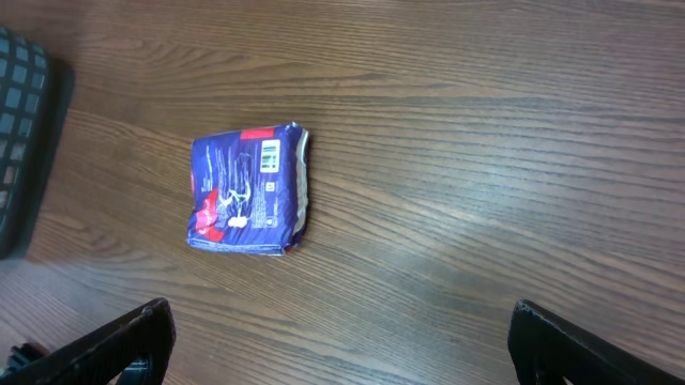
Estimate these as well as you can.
> I need to line up with the barcode located at (270, 144). How far sideways in mm?
About 70 mm left, I think.
> Tell me the along-axis distance from the gripper's tips to the blue-purple packet. Use mm.
Estimated 248 mm.
> Tell me if the blue-purple packet is further right than the fingers.
nope
